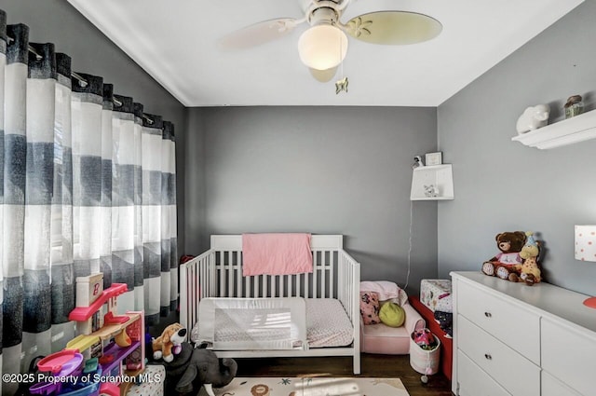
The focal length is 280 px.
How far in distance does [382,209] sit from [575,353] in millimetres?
2024

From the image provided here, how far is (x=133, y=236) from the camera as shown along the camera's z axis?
1.87 metres

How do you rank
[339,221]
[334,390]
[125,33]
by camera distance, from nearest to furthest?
[125,33] < [334,390] < [339,221]

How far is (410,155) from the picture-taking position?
3.07 meters

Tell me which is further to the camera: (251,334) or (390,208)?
(390,208)

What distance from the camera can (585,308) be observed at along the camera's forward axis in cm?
128

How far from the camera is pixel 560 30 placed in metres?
1.58

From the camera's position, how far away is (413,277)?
304cm

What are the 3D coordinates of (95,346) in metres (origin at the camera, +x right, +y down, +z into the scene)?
(-1.01, 0.74, 1.39)

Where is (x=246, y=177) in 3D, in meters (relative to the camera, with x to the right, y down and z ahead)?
(-0.56, -0.22, 3.04)

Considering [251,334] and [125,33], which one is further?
[251,334]

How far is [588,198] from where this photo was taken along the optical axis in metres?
1.44

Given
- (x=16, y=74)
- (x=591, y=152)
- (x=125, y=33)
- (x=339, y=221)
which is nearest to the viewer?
(x=16, y=74)

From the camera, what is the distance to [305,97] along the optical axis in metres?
2.75

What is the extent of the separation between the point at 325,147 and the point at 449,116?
1.27m

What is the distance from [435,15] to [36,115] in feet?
6.57

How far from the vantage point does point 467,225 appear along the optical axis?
2494 millimetres

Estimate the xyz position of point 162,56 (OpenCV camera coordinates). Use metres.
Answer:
(-0.96, -1.00, 1.98)

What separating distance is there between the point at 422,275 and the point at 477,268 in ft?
2.52

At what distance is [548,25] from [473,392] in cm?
223

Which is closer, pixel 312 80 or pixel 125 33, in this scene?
pixel 125 33

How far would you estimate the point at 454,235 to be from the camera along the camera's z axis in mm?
2715

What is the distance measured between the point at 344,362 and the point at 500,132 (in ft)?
7.25
